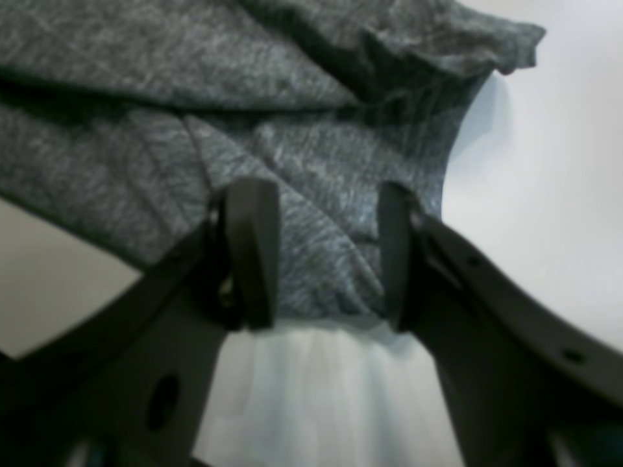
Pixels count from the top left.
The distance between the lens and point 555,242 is 180 mm.
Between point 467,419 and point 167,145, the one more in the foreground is point 467,419.
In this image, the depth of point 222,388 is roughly 152 mm.
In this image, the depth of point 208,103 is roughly 151 mm.
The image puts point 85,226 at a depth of 147 mm.
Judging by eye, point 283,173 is 160 mm from the camera.
